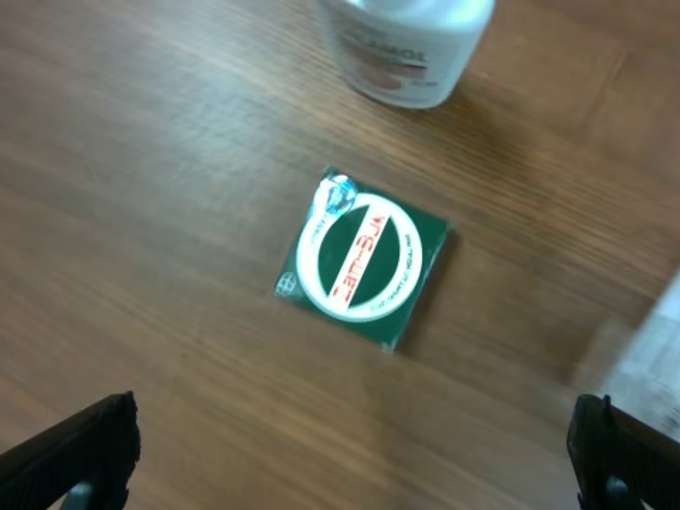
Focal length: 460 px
The TCP, moving up or down in the tool frame to center on the small bottle @ (405, 43), needs to go 2.7 in up.
The remaining forward travel before the fingers are even with the small green box @ (367, 259) is 4.5 in.
To center on the small bottle @ (405, 43), the arm must translate right.
Along the camera's viewing axis, the small bottle @ (405, 43) is 5.8 in out.
